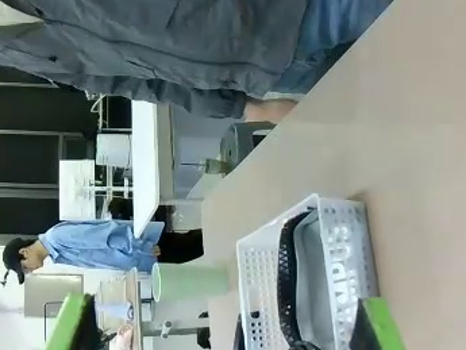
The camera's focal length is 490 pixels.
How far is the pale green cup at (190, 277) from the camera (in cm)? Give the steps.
Actual size ≈ 7.8 cm
Edges: (190, 264), (190, 299)
Size in the image = 299 - 264 = 35 px
Depth = focal length * actual size / size in the image = 490 * 7.8 / 35 = 109.2 cm
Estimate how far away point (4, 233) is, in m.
5.191
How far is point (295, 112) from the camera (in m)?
0.769
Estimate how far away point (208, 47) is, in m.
0.723
